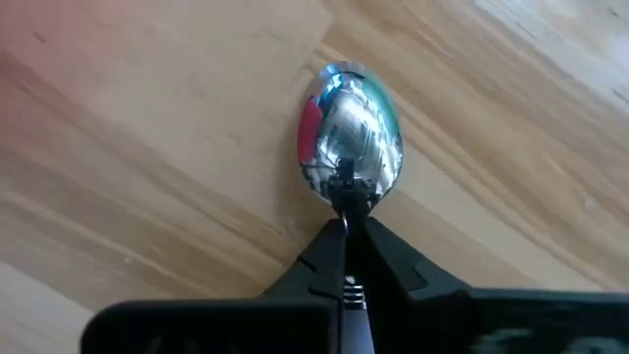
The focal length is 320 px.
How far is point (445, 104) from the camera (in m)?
0.114
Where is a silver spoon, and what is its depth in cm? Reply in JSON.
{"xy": [350, 138], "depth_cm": 10.0}
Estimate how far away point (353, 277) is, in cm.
9.6
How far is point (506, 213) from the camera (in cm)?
11.5
